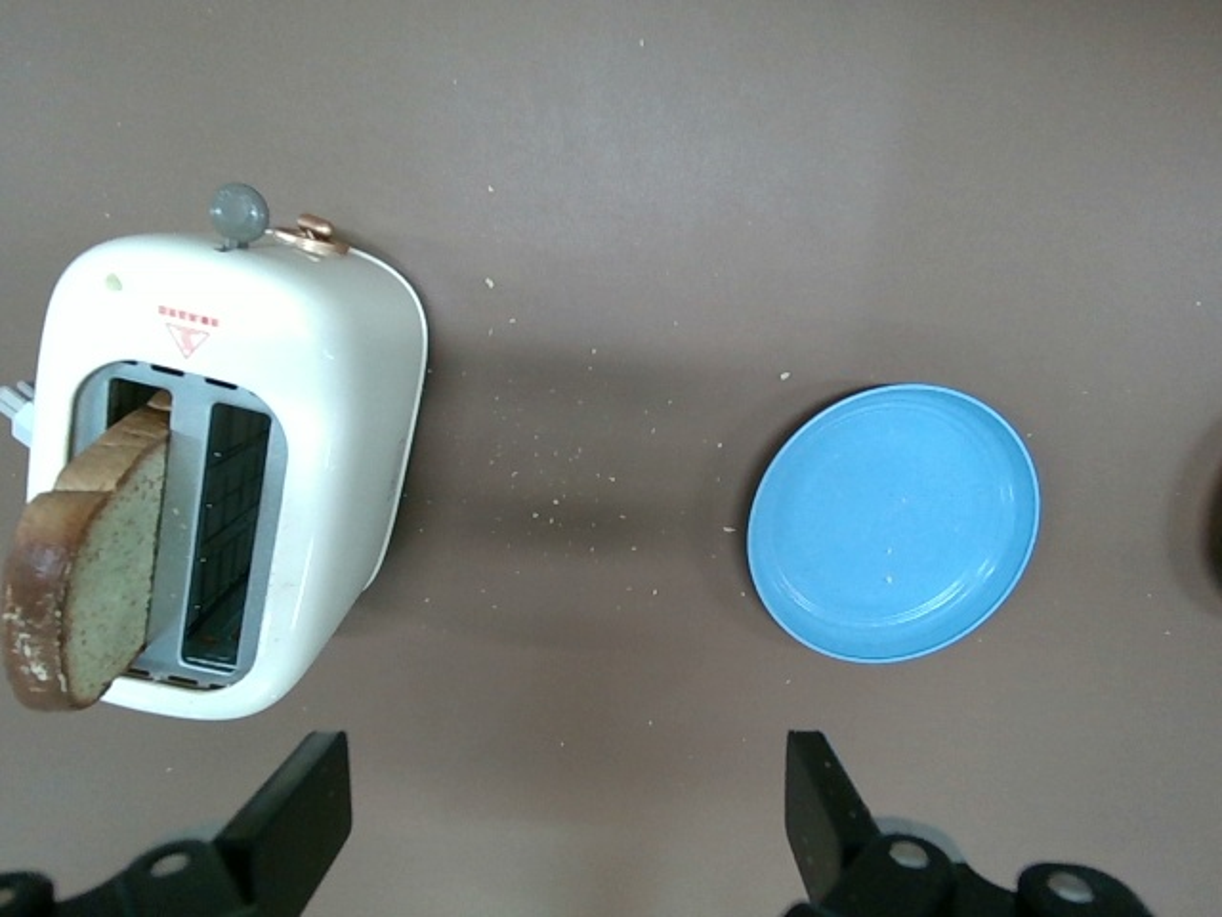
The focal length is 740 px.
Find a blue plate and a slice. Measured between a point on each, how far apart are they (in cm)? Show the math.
Blue plate: pixel (892, 524), depth ≈ 51.1 cm
Slice: pixel (79, 572), depth ≈ 26.4 cm
Difference across the image ≈ 38.4 cm
Depth difference = 51.1 − 26.4 = 24.7 cm
Total distance = √(difference across the image² + depth difference²) = √(38.4² + 24.7²) = 45.7 cm
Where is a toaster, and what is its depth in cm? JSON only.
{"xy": [281, 339], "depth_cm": 30.2}
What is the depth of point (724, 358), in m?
0.478
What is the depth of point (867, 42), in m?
0.430
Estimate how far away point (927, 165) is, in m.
0.450
